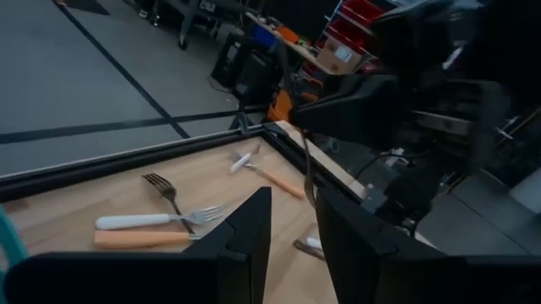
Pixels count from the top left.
Operator: Should the operator aim the camera further right or left to frame the black fork near column 158, row 181 in the middle?
A) right
B) left
Robot: B
Operator: For the shortest reach from an image edge to the black fork near column 158, row 181, should the arm enter from the right or left edge?
A) left
B) right
Robot: A
Operator: After rotating the image 180 degrees, would the orange handle near column 110, row 240 be shown lower than the black fork near column 158, row 181?
A) yes
B) no
Robot: B
